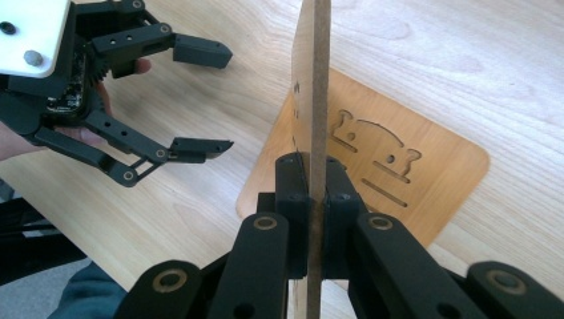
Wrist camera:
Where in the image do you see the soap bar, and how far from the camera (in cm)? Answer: not visible
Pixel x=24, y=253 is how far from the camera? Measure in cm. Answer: 37.3
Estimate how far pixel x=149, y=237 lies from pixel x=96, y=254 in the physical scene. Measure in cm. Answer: 8.7
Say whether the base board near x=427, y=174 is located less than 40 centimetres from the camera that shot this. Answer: yes
